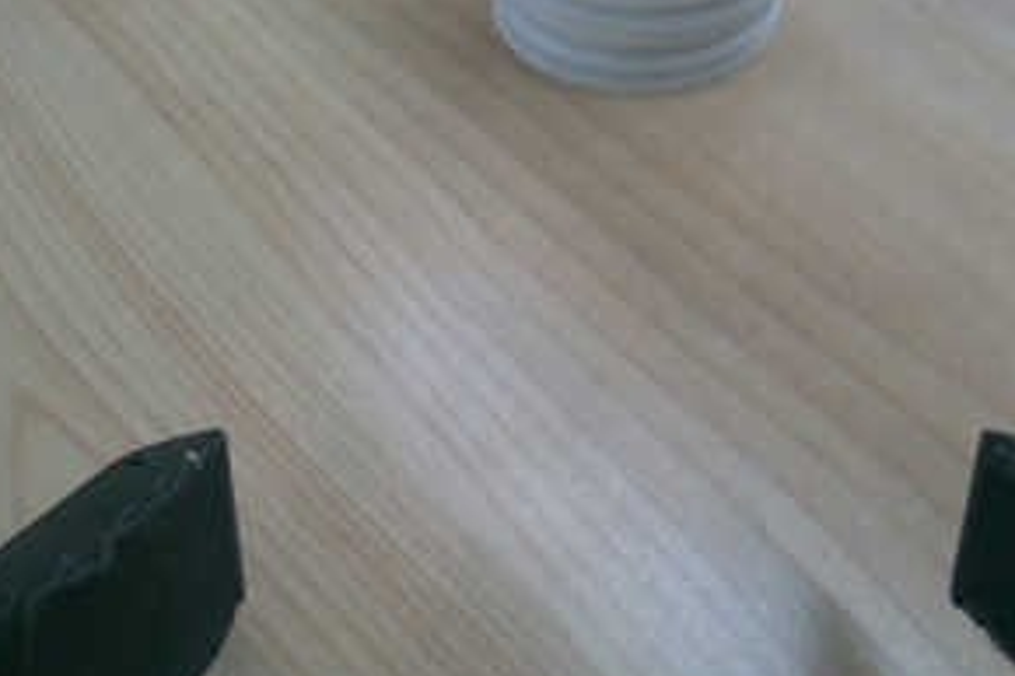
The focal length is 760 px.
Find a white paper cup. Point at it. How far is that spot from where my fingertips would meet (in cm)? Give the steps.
Where the fingertips would meet: pixel (587, 457), depth: about 11.2 cm
White paper cup: pixel (635, 43), depth: about 16.7 cm
Forward = object depth - fingertip depth = 16.7 - 11.2 = 5.5 cm
Right of the fingertips: about 1.5 cm
Down from the fingertips: about -8.8 cm
Straight-line distance = sqrt(forward^2 + right^2 + down^2) = sqrt(5.5^2 + 1.5^2 + (-8.8)^2) = 10.5 cm
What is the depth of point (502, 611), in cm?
11.9
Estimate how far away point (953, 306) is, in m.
0.15
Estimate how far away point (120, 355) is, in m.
0.15
